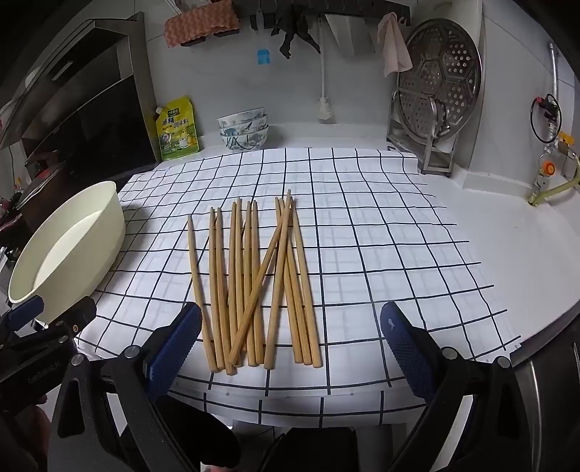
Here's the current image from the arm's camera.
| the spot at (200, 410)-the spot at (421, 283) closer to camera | The spot at (200, 410). |
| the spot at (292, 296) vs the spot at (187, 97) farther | The spot at (187, 97). |
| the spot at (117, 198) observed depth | 26 cm. |
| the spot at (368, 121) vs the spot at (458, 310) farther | The spot at (368, 121). |
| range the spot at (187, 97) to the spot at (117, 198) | 40 cm. |
